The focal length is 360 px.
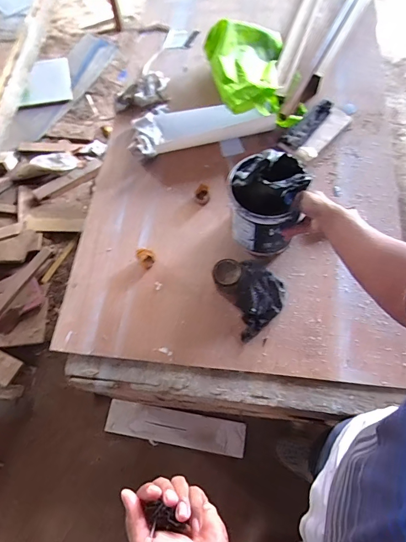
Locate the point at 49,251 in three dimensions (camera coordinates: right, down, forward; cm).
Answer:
(-68.5, -8.5, 162.0)

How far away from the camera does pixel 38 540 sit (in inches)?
51.69

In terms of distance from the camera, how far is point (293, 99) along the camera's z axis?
3.607 feet

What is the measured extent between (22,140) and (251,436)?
177.4 centimetres

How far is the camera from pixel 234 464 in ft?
4.419

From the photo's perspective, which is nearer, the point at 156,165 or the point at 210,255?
the point at 210,255

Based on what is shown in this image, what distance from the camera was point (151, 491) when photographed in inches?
15.96

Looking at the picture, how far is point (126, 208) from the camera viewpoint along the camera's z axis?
3.336 feet

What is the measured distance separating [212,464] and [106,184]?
1068mm

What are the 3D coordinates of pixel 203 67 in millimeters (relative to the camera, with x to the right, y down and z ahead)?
(3, -654, 1174)

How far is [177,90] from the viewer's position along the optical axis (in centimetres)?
116.9

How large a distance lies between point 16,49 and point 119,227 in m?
0.710

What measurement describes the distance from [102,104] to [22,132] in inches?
17.94

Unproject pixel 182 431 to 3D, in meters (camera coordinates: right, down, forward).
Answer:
(-0.080, 0.617, 1.395)

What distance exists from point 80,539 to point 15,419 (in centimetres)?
50.5

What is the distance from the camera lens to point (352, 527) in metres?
0.365

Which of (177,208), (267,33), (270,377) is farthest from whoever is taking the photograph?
(267,33)

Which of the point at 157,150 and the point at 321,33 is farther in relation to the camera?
the point at 321,33

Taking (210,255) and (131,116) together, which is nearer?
(210,255)

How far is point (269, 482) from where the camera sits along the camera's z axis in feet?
4.265

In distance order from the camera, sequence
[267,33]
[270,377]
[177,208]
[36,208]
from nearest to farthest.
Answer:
1. [270,377]
2. [177,208]
3. [267,33]
4. [36,208]

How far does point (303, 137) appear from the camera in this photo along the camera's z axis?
3.385 feet

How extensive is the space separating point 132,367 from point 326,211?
0.551 m
